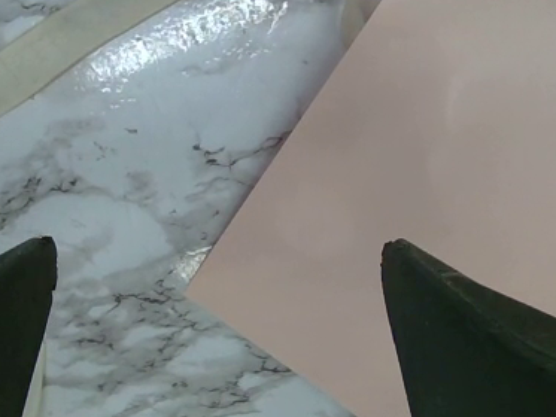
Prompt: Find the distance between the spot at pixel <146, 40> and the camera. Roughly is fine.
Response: 11 inches, roughly.

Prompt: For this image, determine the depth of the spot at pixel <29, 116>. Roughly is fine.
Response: About 11 inches from the camera.

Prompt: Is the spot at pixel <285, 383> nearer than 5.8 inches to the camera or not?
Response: no

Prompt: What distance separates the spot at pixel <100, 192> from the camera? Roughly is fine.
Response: The spot at pixel <100, 192> sits about 11 inches away.

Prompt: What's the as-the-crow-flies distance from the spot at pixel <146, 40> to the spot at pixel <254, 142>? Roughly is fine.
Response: Roughly 3 inches in a straight line.

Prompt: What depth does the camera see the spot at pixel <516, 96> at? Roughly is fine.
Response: Roughly 11 inches.

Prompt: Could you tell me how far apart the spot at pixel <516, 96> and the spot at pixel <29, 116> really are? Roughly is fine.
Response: I get 9 inches.

